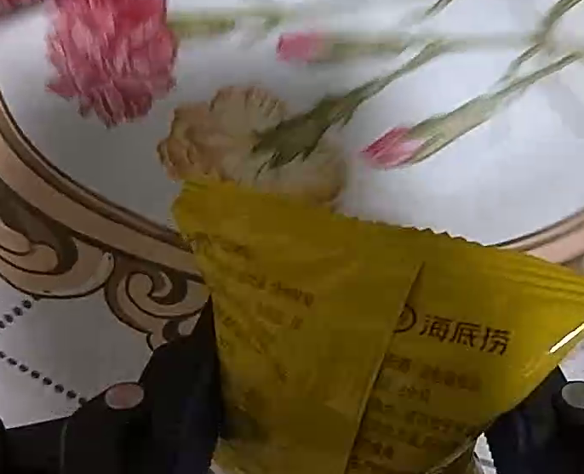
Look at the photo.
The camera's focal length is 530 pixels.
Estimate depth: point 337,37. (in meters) 0.134 m
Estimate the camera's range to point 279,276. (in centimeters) 8.9 cm
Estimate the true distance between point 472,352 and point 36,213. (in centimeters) 12.9 cm
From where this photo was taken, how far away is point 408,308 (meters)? 0.079 m
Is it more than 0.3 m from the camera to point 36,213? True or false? False
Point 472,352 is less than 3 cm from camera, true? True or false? False
